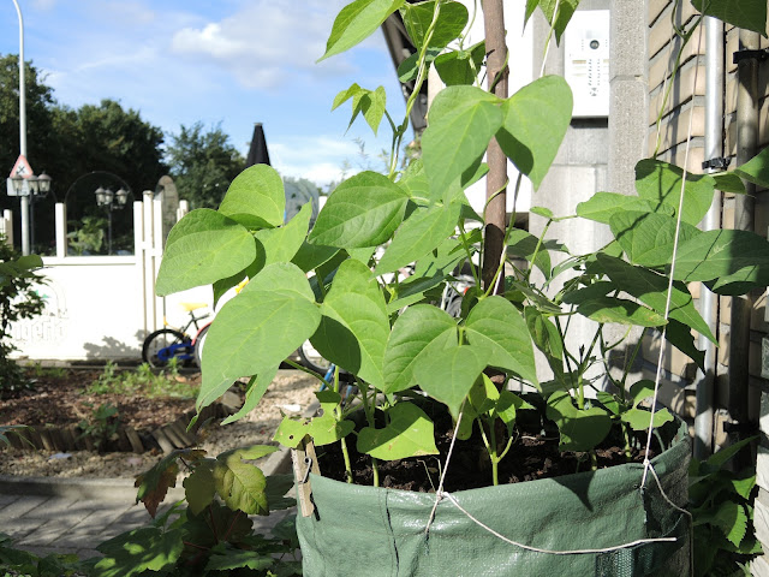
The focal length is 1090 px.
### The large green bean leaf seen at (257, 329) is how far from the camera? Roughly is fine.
92 cm.

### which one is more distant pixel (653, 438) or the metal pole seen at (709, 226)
The metal pole seen at (709, 226).

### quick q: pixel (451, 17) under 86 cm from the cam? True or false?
False.

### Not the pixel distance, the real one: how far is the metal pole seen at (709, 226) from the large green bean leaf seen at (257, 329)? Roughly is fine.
104 cm.

